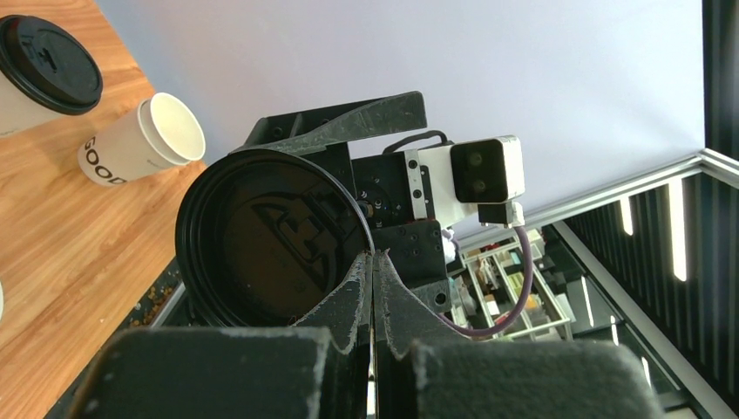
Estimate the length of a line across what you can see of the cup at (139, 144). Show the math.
True size ≈ 7.4 cm
Endpoints: (128, 113), (150, 174)
Size in pixels = √((150 − 128)² + (174 − 113)²) = 65 px
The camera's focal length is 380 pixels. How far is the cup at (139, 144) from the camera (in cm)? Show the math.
Distance from the camera = focal length × true size / size in pixels = 380 × 7.4 / 65 = 43.3 cm
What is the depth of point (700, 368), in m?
3.34
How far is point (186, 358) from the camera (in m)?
0.03
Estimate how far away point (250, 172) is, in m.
0.15
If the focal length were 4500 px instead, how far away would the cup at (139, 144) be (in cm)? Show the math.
Distance from the camera = focal length × true size / size in pixels = 4500 × 7.4 / 65 = 512.3 cm
